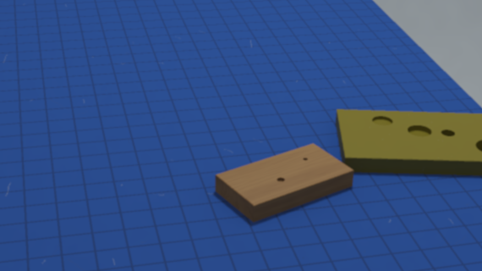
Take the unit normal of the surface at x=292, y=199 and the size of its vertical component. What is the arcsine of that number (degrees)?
0
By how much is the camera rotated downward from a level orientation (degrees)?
28
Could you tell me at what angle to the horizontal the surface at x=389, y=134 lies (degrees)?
0
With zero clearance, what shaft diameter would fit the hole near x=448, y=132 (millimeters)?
15
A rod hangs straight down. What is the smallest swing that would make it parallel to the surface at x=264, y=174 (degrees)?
90
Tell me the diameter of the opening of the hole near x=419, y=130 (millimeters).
25
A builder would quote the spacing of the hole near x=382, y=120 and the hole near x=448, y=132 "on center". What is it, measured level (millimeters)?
70
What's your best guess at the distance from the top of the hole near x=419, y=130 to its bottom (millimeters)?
6
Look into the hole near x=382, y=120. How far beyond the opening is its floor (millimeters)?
4
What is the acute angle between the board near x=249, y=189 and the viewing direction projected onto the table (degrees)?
55
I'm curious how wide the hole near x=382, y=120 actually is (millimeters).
22
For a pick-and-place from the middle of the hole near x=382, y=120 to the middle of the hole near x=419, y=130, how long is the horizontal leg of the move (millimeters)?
42
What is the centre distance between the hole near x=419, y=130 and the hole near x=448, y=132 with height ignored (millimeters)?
30
